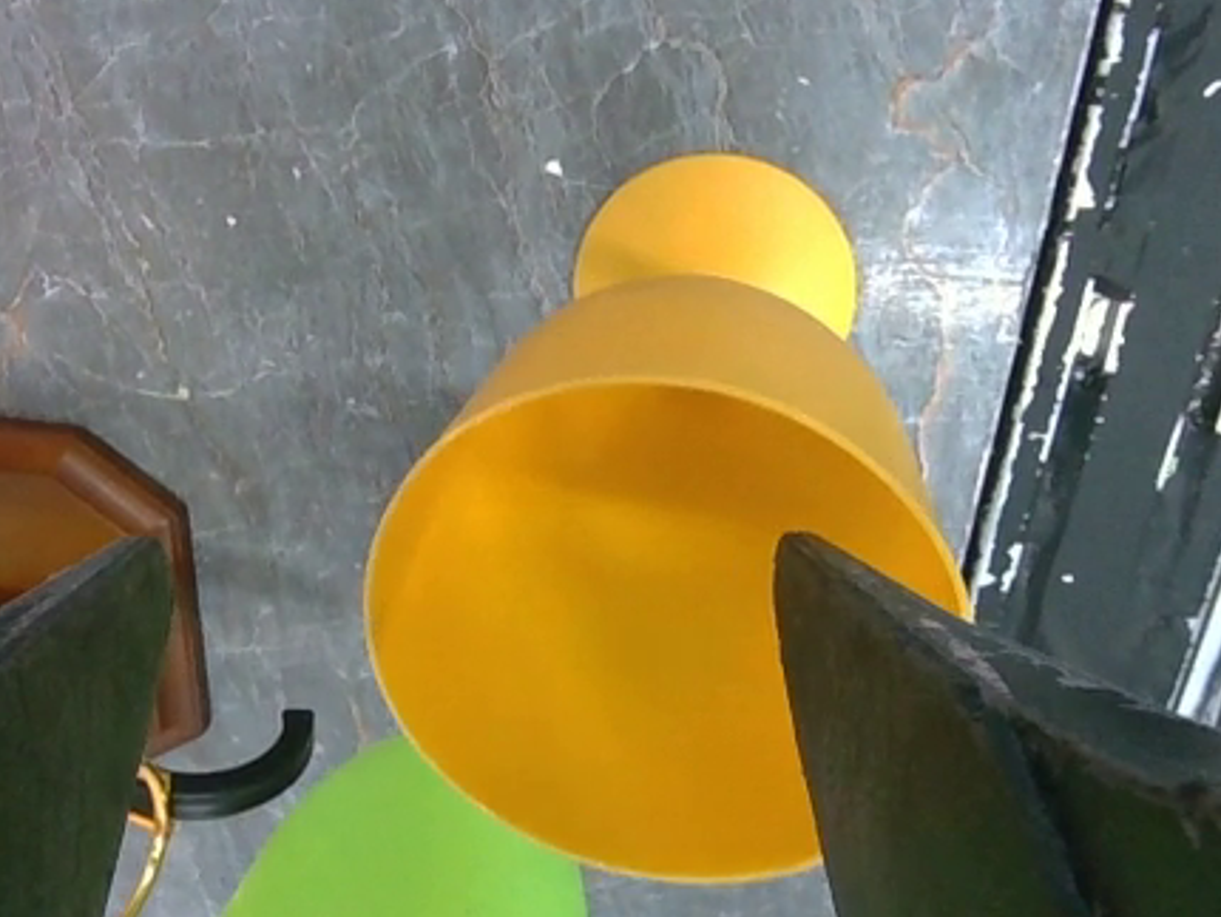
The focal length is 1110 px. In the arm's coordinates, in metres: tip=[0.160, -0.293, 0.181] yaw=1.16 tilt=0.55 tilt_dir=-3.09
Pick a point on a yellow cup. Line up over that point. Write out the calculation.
Yellow cup: pixel (569, 614)
Where the gripper would land: (634, 243)
Error right in the image ~ 0.006 m, after correcting for the viewing angle (in raw pixels, the point is left of the landing spot)
Error up in the image ~ -0.042 m
Image right, in the arm's axes = (cos(yaw), sin(yaw)) = (cos(1.16), sin(1.16)) = (0.399, 0.917)
Image up, in the arm's axes = (-sin(yaw), cos(yaw)) = (-0.917, 0.399)
Move = error right * image right + error up * image up = 0.006 * (0.399, 0.917) + (-0.042) * (-0.917, 0.399) = (0.041, -0.011) m
Goal = tip + move = (0.160, -0.293) + (0.041, -0.011) = (0.201, -0.304) m
Distance to move = sqrt(0.041**2 + (-0.011)**2) = 0.042 m
Already lined up (within 0.02 m)? 0.042 >= 0.02, so no
